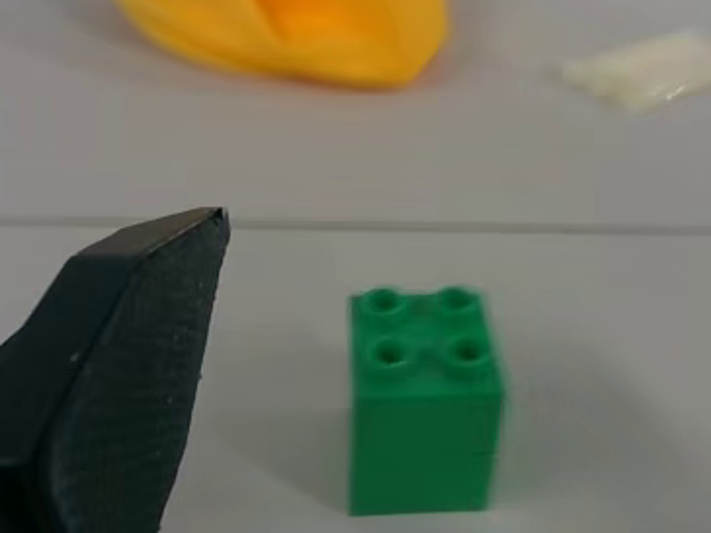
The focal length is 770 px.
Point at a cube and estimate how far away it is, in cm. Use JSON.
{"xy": [428, 395], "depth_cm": 14.9}
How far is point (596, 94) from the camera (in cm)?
37.9
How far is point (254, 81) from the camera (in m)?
0.356
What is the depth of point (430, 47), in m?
0.369
